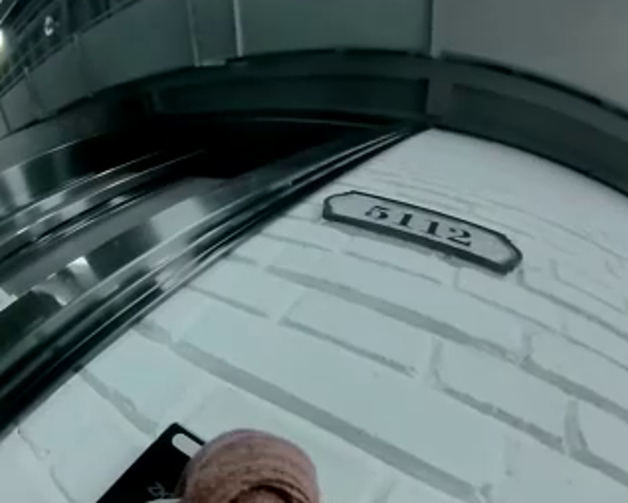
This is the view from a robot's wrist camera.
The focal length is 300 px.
### Which is farther away in this picture, the point at (210, 349) or the point at (401, 256)?
The point at (401, 256) is further away.

### How far does the camera sit from the small number plate at (422, 232)? No need to be exact.
The depth is 16 inches.

### Report the depth value at the point at (24, 323). No need to be exact.
I'd say 7 inches.

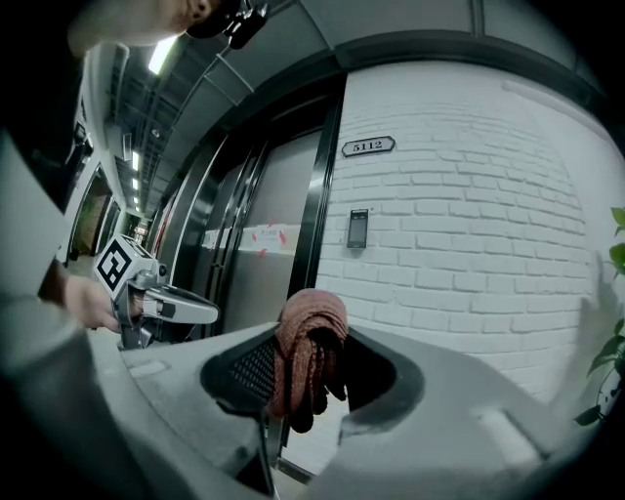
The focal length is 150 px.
### Which is farther away in this picture, the point at (432, 239) or the point at (321, 270)?
The point at (321, 270) is further away.

### How far does the camera sit from the small number plate at (367, 146)? No need to be exact.
The depth is 25 inches.

### Report the depth value at the point at (207, 151). No need to be exact.
I'd say 71 inches.

